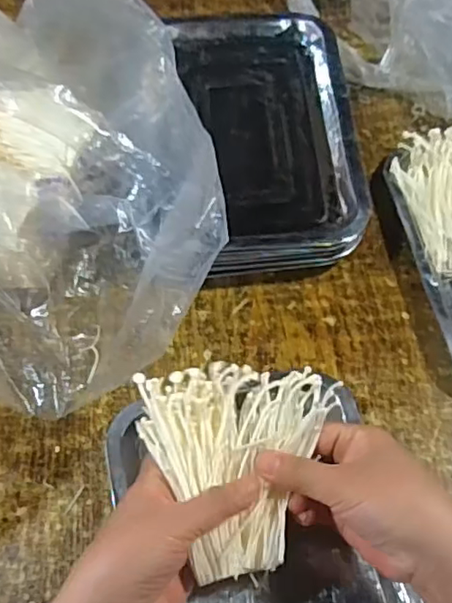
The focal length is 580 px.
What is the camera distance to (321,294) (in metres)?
0.49

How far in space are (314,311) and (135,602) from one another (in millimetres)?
283

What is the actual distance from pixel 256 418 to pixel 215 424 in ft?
0.09

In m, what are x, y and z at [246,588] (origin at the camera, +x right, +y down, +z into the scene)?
(0.015, 0.198, 0.362)

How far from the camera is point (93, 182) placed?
1.546ft

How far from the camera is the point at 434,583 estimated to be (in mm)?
290

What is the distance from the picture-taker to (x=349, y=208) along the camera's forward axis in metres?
0.49

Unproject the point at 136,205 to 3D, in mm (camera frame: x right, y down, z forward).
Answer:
(-67, -65, 458)

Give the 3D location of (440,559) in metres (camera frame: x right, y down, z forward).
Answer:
(0.116, 0.139, 0.286)

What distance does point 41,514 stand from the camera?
394 millimetres

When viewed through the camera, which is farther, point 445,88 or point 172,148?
point 445,88

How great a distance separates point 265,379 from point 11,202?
227mm

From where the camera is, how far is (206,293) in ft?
1.63

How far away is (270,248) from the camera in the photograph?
0.47 meters

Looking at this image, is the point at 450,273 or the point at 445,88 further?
the point at 445,88

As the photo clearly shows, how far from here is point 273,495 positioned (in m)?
0.34

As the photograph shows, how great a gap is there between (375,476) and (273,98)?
37.9cm

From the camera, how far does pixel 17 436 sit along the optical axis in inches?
16.80

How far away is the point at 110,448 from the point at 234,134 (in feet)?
1.01
